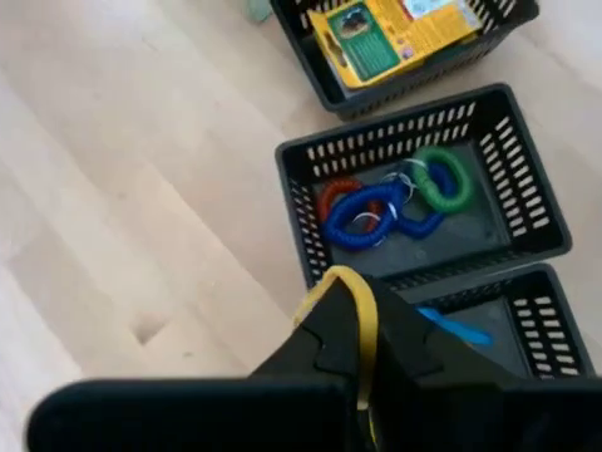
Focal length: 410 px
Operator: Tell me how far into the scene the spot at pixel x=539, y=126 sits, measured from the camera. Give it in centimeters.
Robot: 29.7
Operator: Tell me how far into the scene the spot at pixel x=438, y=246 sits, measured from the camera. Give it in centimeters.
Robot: 28.8
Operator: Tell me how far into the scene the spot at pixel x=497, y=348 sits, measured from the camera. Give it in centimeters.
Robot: 26.9
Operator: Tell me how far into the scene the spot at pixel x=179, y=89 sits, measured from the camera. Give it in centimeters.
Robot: 34.8
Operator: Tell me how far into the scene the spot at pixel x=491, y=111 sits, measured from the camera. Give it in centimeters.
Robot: 26.6
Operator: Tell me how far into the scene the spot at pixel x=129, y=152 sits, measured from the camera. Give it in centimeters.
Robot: 34.3
